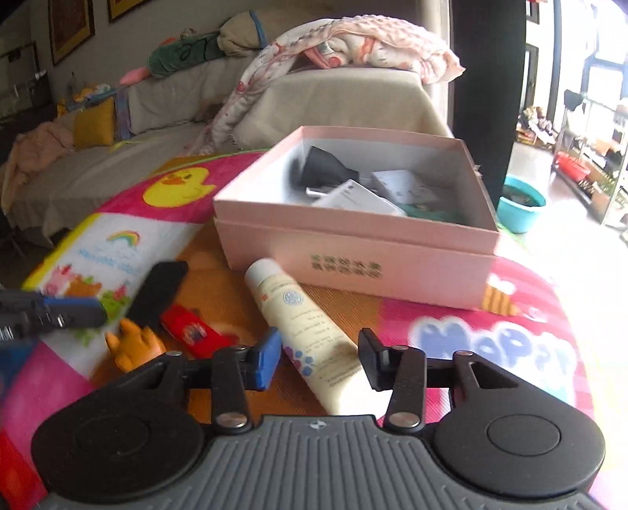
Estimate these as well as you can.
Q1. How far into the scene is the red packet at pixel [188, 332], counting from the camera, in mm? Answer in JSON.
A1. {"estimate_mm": 179}

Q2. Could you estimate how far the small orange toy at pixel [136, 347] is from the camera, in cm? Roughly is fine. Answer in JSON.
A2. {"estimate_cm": 14}

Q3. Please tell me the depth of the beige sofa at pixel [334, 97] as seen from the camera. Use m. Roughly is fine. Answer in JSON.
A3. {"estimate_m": 0.40}

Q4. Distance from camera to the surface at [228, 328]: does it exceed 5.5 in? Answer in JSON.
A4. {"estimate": true}

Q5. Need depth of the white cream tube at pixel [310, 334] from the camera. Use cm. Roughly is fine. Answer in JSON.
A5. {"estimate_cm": 14}

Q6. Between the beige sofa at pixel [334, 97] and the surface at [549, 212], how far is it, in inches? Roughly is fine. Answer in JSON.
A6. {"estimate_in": 62}

